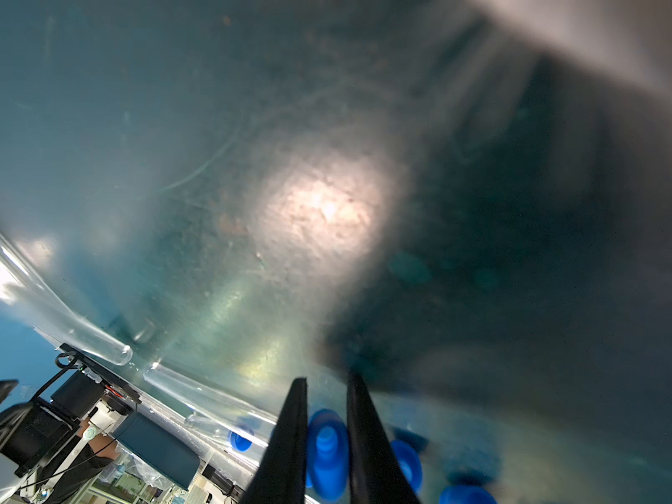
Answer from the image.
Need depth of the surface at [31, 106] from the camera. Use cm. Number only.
6.9

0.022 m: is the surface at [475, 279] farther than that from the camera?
Yes.

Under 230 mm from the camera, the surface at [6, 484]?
No.

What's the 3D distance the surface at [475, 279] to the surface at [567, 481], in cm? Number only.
7.4

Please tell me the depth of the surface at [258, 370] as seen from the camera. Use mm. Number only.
134

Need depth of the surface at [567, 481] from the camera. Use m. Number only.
0.085

